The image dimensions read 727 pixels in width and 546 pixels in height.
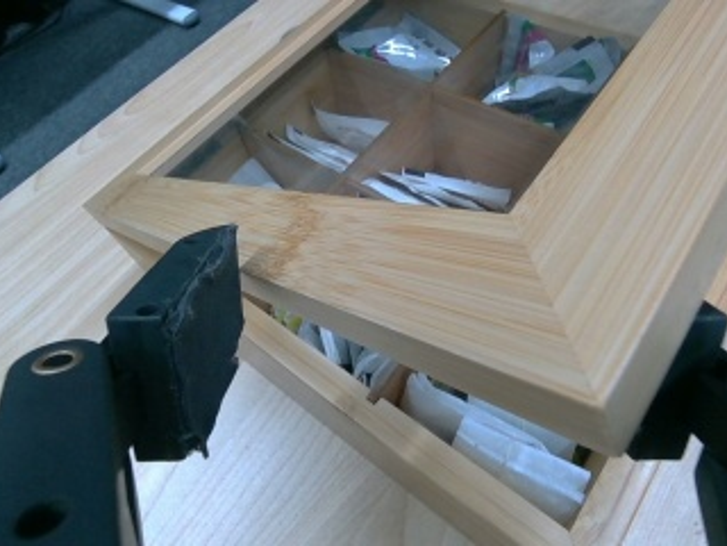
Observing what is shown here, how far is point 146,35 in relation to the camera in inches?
65.31

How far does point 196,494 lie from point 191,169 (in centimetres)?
15.3

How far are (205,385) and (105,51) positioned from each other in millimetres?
1933

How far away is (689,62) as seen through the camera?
0.310 feet

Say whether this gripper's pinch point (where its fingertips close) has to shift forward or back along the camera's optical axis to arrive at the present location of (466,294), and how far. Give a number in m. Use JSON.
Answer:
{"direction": "back", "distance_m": 0.030}

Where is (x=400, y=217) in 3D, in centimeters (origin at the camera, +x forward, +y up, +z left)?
(10.3, 1.2, -0.8)

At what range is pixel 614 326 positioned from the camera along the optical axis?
0.219 feet

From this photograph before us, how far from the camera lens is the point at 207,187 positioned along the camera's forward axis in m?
0.182

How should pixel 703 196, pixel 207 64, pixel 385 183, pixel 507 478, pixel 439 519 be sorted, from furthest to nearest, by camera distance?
pixel 207 64, pixel 385 183, pixel 439 519, pixel 507 478, pixel 703 196

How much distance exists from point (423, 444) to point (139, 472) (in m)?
0.155

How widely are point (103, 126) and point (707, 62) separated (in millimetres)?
402

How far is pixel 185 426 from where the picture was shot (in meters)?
0.078

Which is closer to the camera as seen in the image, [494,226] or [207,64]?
[494,226]

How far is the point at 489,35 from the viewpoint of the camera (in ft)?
0.858

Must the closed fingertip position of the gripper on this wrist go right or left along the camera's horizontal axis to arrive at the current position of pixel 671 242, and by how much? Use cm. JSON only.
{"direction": "right", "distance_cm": 3.6}

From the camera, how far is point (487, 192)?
0.220 metres

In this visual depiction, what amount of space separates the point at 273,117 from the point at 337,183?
2.89 inches

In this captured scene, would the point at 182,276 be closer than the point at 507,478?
Yes

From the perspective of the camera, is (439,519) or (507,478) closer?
(507,478)

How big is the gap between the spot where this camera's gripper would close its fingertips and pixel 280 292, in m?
0.027

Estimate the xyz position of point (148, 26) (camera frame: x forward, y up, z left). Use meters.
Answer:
(1.691, 0.856, 0.746)

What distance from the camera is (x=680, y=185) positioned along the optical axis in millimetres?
77

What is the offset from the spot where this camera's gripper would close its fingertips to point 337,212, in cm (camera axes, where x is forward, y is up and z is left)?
(0.4, 1.6, 1.4)

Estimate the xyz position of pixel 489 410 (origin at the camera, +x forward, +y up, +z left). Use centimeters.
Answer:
(16.5, -4.6, -4.2)

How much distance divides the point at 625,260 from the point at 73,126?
1.707 meters

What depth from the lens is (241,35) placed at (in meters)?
0.424

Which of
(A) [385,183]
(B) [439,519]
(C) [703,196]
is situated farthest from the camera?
(A) [385,183]
